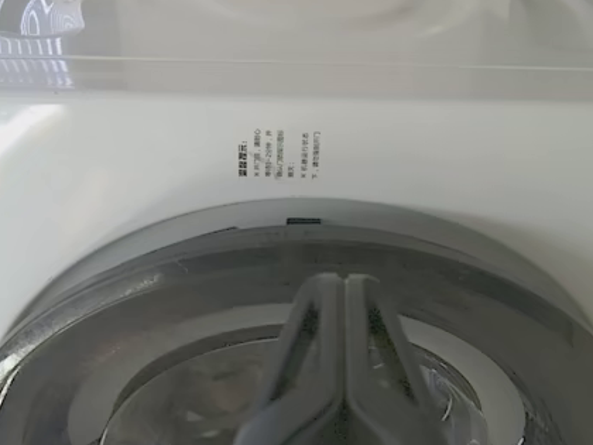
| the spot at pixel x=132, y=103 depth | 36.7 cm |
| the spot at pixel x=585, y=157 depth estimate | 38.1 cm |
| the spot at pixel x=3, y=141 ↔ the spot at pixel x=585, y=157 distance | 32.0 cm |
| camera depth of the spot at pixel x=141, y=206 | 39.8 cm |
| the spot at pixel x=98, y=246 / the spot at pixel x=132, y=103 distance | 9.1 cm |
